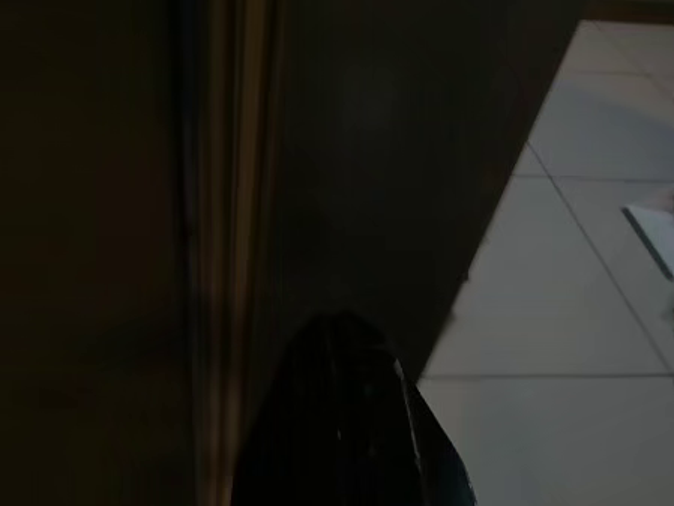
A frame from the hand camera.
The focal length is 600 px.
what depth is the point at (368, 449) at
0.074 meters
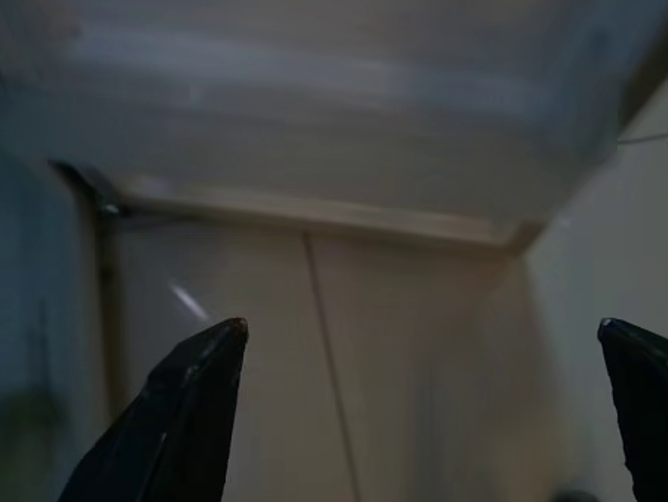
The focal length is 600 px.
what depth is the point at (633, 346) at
0.093 meters
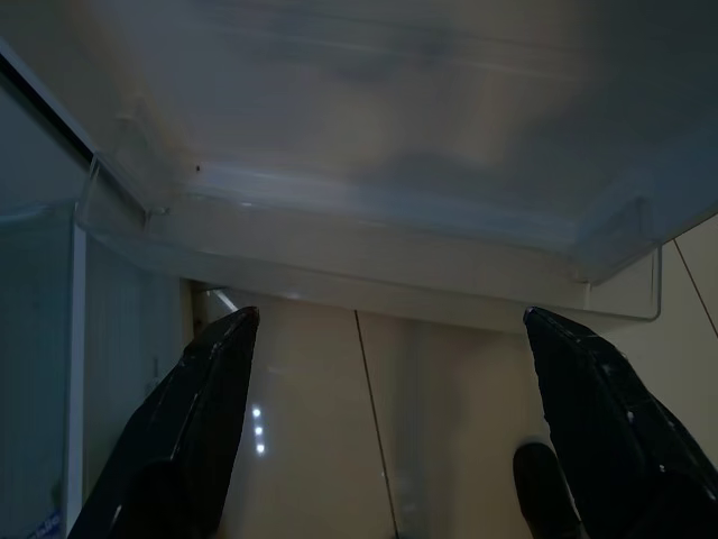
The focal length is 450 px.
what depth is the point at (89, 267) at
0.432 meters
